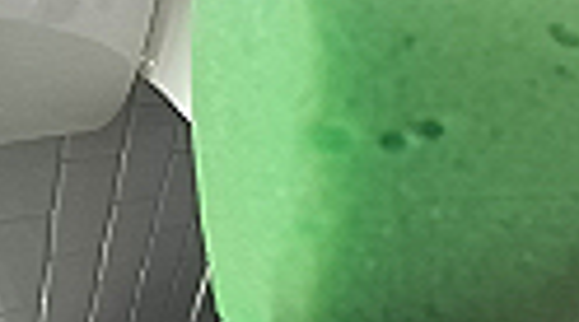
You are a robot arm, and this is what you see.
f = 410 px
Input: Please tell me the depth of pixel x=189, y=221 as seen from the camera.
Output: 74.8 centimeters
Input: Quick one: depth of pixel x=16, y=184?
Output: 50.1 centimeters
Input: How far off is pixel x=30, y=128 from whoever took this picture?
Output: 30.1 centimeters
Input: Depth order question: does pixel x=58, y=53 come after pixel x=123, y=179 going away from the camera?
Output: nope
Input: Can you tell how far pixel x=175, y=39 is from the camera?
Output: 30.0 centimeters
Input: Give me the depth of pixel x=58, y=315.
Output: 65.1 centimeters
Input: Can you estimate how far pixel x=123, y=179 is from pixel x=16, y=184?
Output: 13.9 centimeters
